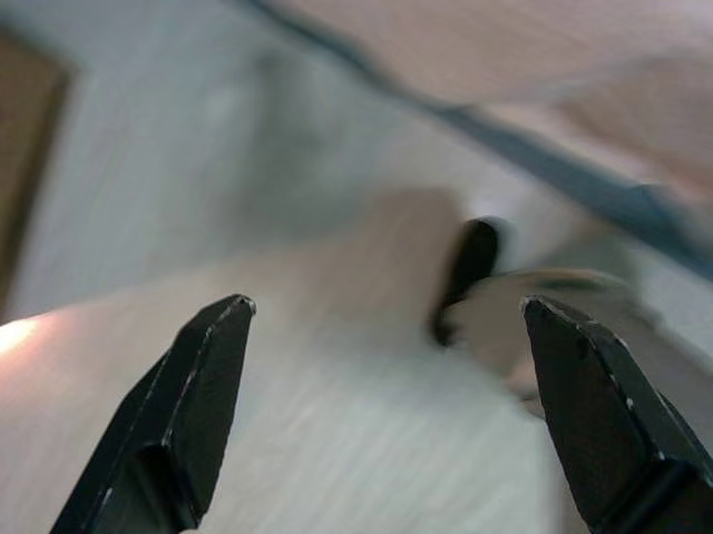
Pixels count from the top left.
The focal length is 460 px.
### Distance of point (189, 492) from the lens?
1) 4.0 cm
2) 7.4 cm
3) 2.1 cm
2

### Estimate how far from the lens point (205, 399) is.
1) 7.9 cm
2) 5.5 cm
1

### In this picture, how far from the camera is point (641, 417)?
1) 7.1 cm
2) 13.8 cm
1

